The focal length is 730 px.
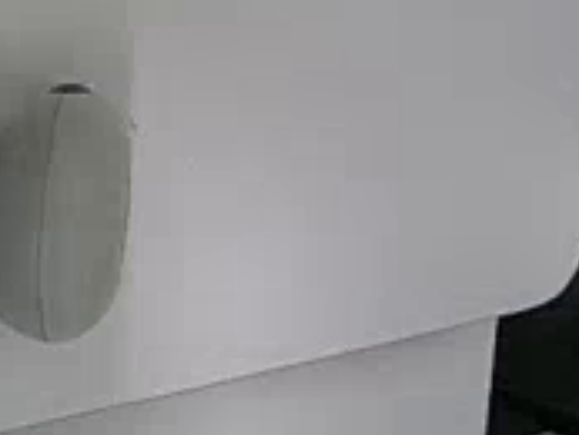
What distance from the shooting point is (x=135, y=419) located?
0.311 meters

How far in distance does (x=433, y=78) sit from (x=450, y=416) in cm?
21.6

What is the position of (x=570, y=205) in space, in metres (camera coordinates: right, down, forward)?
(0.147, -0.006, 0.422)

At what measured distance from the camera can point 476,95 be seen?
1.171 ft

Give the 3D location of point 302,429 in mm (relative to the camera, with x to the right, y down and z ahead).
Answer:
(5, 108, 376)

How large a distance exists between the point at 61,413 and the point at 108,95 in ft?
0.370

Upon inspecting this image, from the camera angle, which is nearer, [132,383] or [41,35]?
[41,35]

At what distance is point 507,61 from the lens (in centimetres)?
36.6

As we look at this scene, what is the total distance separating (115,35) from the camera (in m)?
0.238

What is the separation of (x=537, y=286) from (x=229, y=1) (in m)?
0.243

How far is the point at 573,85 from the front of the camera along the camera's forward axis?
0.402 meters

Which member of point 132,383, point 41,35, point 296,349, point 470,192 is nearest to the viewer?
point 41,35

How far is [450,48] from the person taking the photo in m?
0.341

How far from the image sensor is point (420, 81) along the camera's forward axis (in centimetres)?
33.2

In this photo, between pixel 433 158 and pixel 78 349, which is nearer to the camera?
pixel 78 349

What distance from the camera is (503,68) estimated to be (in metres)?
0.366

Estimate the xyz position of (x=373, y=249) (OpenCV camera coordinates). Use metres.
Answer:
(0.035, 0.014, 0.331)

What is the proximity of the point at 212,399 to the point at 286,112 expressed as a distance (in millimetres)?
139

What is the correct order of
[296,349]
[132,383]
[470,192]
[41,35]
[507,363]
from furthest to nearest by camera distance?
[507,363] > [470,192] > [296,349] > [132,383] > [41,35]

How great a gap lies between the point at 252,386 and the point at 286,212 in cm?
10.0

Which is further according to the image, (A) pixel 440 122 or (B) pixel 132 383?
(A) pixel 440 122

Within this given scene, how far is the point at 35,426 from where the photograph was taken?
283 mm

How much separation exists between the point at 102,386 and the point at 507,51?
24.4 centimetres
